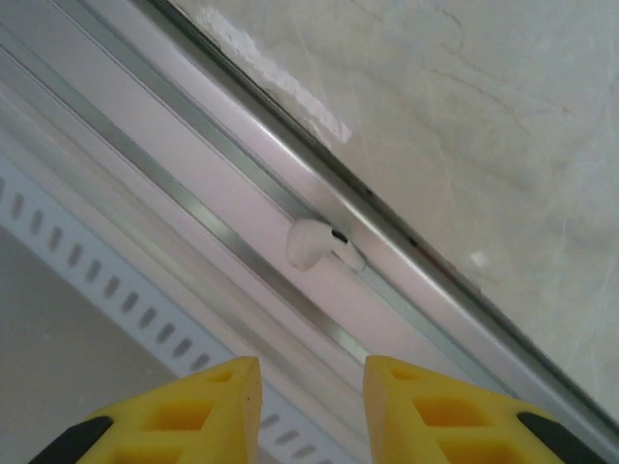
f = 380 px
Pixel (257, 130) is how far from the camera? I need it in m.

0.118 m.

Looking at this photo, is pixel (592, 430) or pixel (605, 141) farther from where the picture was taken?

Pixel (592, 430).

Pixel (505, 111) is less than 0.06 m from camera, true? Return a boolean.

False

